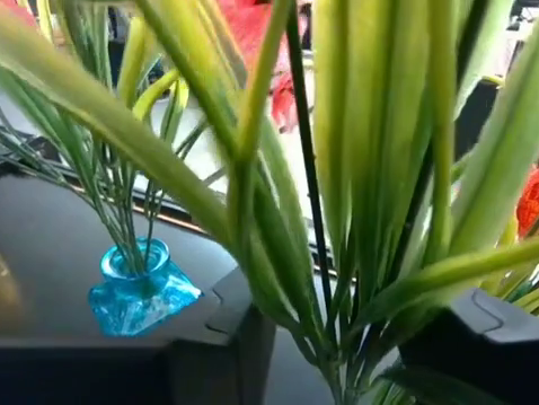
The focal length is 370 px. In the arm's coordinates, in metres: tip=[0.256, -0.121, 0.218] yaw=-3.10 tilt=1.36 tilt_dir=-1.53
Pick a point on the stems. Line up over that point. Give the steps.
Stems: at (341, 360)
Spot straight below the gripper: below the picture
Offset right in the picture ≈ -0.002 m
Offset up in the picture ≈ -0.031 m, after correcting for the viewing angle (in raw pixels, the point is above the landing spot)
Picture right, in the arm's axes = (cos(yaw), sin(yaw)) = (cos(-3.10), sin(-3.10)) = (-0.999, -0.042)
Picture up, in the arm's axes = (-sin(yaw), cos(yaw)) = (0.042, -0.999)
Move = offset right × picture right + offset up × picture up = -0.002 × (-0.999, -0.042) + (-0.031) × (0.042, -0.999) = (0.001, 0.031) m
Target = tip + move = (0.256, -0.121) + (0.001, 0.031) = (0.257, -0.090) m
Length of the move = √(0.001² + 0.031²) = 0.031 m
Already lined up (within 0.02 m)? 0.031 ≥ 0.02, so no
